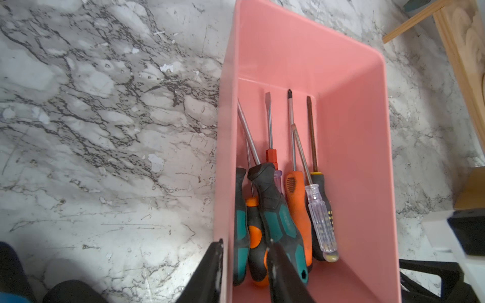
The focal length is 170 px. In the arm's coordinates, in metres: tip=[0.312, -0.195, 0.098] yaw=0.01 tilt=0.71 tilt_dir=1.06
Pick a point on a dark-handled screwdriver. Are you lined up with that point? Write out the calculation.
Dark-handled screwdriver: at (241, 232)
Where the gripper would land if lowered straight down: (211, 218)
Offset right in the picture ≈ 0.019 m
Offset up in the picture ≈ -0.006 m
Picture right, in the arm's axes = (cos(yaw), sin(yaw)) = (cos(0.01), sin(0.01)) = (1.000, 0.010)
Picture up, in the arm's axes = (-sin(yaw), cos(yaw)) = (-0.010, 1.000)
Move = offset right * picture right + offset up * picture up = 0.019 * (1.000, 0.010) + (-0.006) * (-0.010, 1.000) = (0.019, -0.006) m
New position = tip + move = (0.312, -0.195) + (0.019, -0.006) = (0.331, -0.201) m
Distance to move = sqrt(0.019^2 + (-0.006)^2) = 0.01992 m
Lined up (within 0.02 m)? 0.01992 < 0.02, so yes
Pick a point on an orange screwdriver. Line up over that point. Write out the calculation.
Orange screwdriver: at (295, 181)
Where the gripper would land if lowered straight down: (211, 218)
Offset right in the picture ≈ 0.085 m
Offset up in the picture ≈ 0.034 m
Picture right, in the arm's axes = (cos(yaw), sin(yaw)) = (cos(0.01), sin(0.01)) = (1.000, 0.010)
Picture up, in the arm's axes = (-sin(yaw), cos(yaw)) = (-0.010, 1.000)
Move = offset right * picture right + offset up * picture up = 0.085 * (1.000, 0.010) + 0.034 * (-0.010, 1.000) = (0.085, 0.035) m
New position = tip + move = (0.312, -0.195) + (0.085, 0.035) = (0.397, -0.160) m
Distance to move = sqrt(0.085^2 + 0.035^2) = 0.092 m
Lined up before moving (within 0.02 m)? 0.092 >= 0.02, so no
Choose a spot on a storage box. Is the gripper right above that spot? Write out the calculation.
Storage box: at (283, 53)
Where the gripper would land if lowered straight down: (211, 218)
Offset right in the picture ≈ 0.053 m
Offset up in the picture ≈ 0.148 m
Picture right, in the arm's axes = (cos(yaw), sin(yaw)) = (cos(0.01), sin(0.01)) = (1.000, 0.010)
Picture up, in the arm's axes = (-sin(yaw), cos(yaw)) = (-0.010, 1.000)
Move = offset right * picture right + offset up * picture up = 0.053 * (1.000, 0.010) + 0.148 * (-0.010, 1.000) = (0.052, 0.149) m
New position = tip + move = (0.312, -0.195) + (0.052, 0.149) = (0.364, -0.046) m
Distance to move = sqrt(0.052^2 + 0.149^2) = 0.158 m
Lined up (within 0.02 m)? 0.158 >= 0.02, so no
